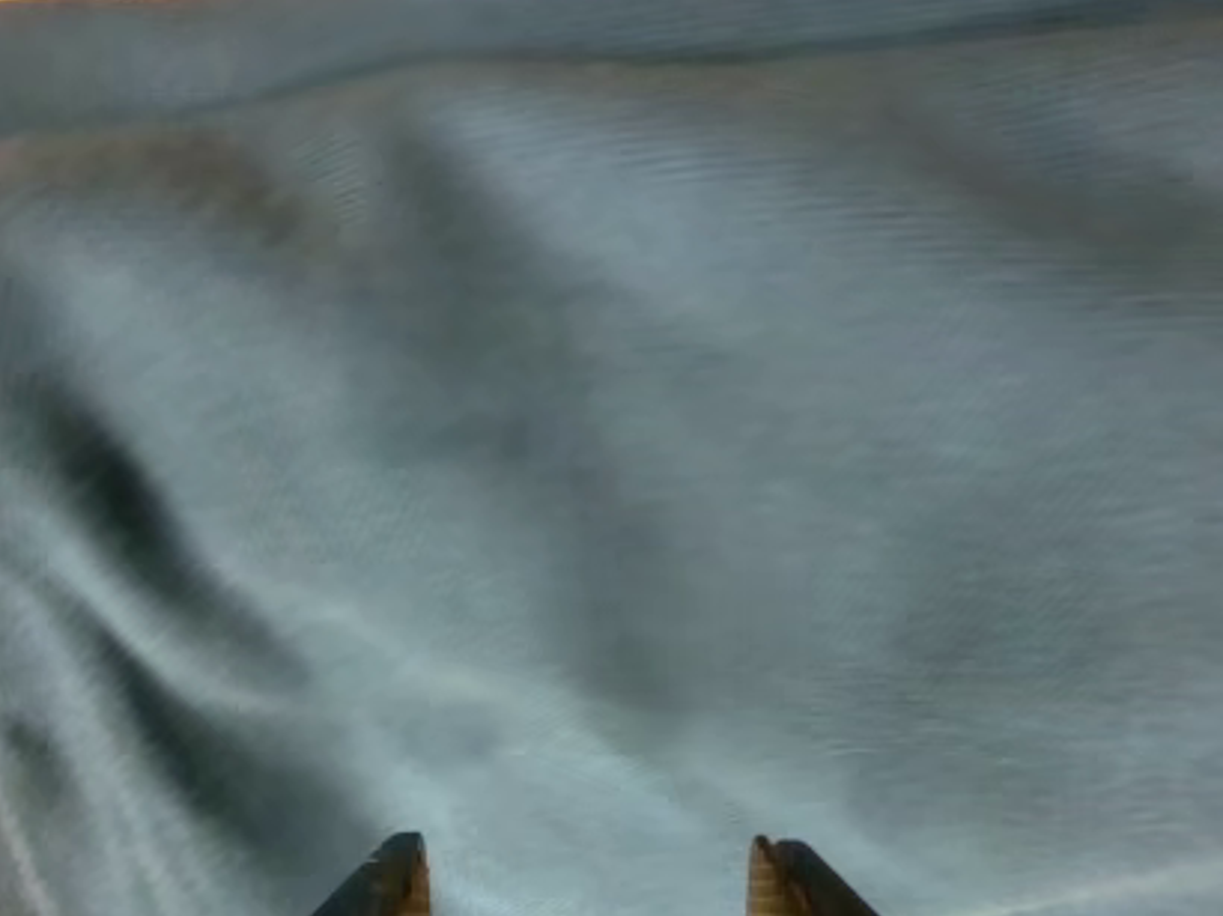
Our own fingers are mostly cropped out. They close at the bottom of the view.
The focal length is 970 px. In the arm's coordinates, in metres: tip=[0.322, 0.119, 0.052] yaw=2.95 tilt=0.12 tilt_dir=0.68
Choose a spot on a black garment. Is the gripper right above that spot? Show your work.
Black garment: pixel (592, 434)
Going straight down, the gripper lands at: (643, 569)
Gap right in the picture ≈ -0.008 m
Gap up in the picture ≈ 0.019 m
Picture right, in the arm's axes = (cos(yaw), sin(yaw)) = (cos(2.95), sin(2.95)) = (-0.982, 0.190)
Picture up, in the arm's axes = (-sin(yaw), cos(yaw)) = (-0.190, -0.982)
Move = gap right × picture right + gap up × picture up = -0.008 × (-0.982, 0.190) + 0.019 × (-0.190, -0.982) = (0.004, -0.020) m
Goal = tip + move = (0.322, 0.119) + (0.004, -0.020) = (0.326, 0.099) m
Length of the move = √(0.004² + (-0.020)²) = 0.02040 m
Lined up (within 0.02 m)? 0.02040 ≥ 0.02, so no
